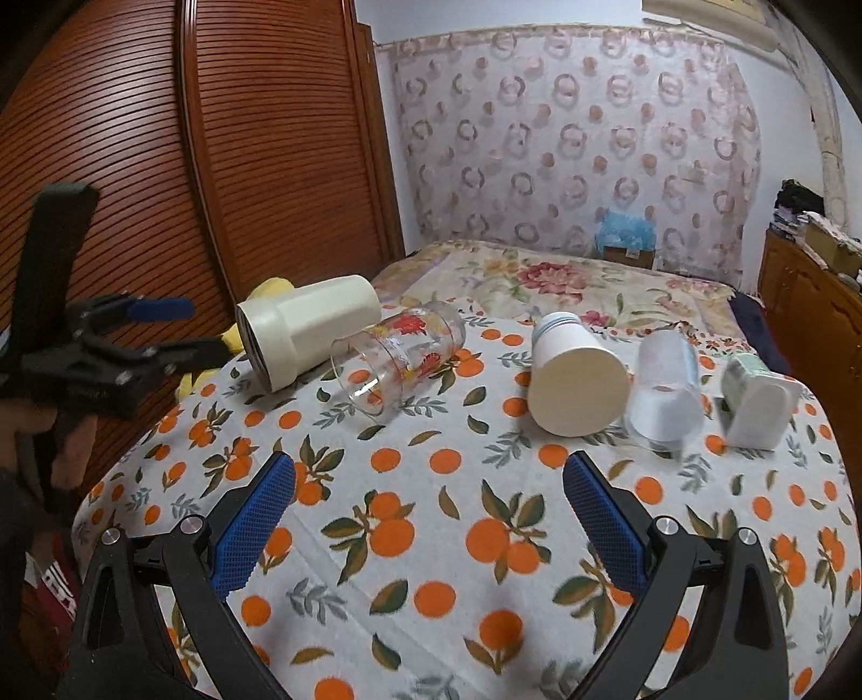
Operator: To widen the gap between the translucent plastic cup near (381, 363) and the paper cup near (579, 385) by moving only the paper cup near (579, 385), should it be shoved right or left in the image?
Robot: right
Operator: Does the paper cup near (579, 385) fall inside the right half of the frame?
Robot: yes
